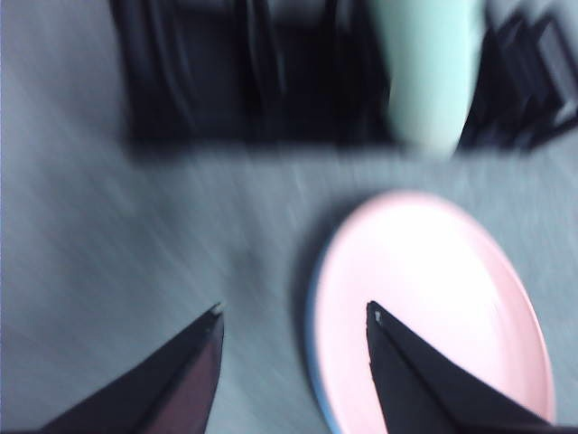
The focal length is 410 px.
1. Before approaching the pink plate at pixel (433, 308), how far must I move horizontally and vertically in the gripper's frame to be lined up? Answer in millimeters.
right 106 millimeters, down 107 millimeters
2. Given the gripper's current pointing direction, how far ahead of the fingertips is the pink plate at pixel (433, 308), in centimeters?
approximately 16.9 centimeters
